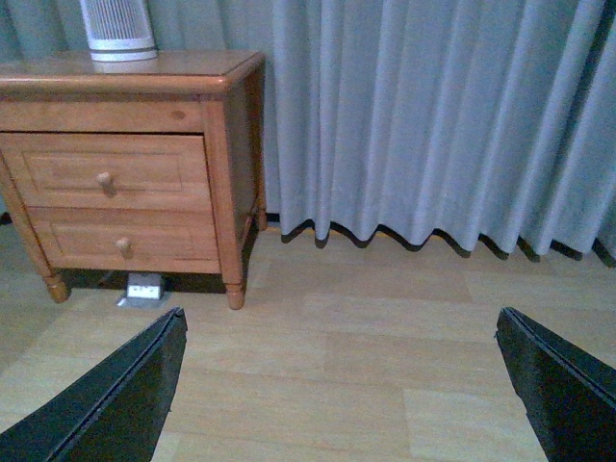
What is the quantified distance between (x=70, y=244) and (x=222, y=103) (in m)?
0.446

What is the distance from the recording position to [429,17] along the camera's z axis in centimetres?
77.4

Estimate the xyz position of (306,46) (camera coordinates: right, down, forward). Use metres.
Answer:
(-0.004, -0.410, 0.827)

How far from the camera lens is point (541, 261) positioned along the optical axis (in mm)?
1054

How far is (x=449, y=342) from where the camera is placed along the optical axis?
2.646ft

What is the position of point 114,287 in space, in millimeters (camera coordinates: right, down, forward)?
(-478, 127, 938)

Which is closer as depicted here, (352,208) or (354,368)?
(354,368)

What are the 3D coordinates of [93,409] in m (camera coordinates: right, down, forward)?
(-0.037, 0.030, 0.066)

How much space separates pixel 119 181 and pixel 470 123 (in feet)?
2.453

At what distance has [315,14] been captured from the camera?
790 millimetres

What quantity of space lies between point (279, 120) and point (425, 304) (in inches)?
21.75

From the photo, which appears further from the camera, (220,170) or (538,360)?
(220,170)

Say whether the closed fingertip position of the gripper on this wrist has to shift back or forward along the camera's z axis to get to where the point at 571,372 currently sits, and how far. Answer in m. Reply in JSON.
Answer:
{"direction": "back", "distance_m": 0.025}

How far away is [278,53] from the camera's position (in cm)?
80.7

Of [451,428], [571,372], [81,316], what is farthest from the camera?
[81,316]

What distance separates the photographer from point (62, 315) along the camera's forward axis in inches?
33.73

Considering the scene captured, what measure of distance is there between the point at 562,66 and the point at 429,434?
0.727m

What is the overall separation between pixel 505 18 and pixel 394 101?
260 mm

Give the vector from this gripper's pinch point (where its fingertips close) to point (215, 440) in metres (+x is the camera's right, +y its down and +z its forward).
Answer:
(-0.160, 0.312, 0.521)

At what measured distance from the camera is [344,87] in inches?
33.24

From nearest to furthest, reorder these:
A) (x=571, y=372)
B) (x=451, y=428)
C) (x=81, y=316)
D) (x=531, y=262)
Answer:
(x=571, y=372)
(x=451, y=428)
(x=81, y=316)
(x=531, y=262)

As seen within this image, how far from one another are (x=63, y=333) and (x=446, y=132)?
0.952 meters

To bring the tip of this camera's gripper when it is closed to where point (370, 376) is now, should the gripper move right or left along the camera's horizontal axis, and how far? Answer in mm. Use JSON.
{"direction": "right", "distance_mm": 110}

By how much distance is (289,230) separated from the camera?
104.1cm

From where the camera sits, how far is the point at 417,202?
969mm

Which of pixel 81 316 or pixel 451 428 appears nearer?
pixel 451 428

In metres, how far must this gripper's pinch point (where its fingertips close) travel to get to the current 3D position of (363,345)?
0.739
